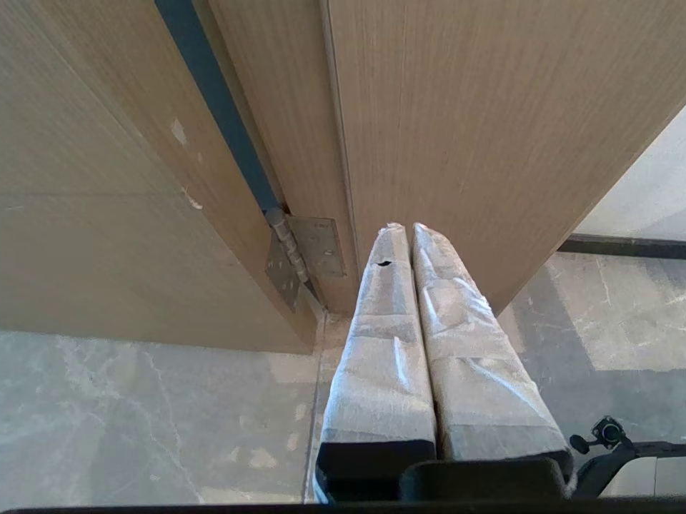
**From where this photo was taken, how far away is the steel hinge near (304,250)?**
508 mm.

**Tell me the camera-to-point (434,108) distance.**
261 mm.

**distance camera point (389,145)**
298 mm.

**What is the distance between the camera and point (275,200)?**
393 mm.

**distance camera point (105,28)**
182 mm.

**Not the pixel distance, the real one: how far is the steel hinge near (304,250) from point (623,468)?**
371 mm.

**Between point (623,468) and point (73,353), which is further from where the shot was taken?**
Point (73,353).

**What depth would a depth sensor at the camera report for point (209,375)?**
707 mm.

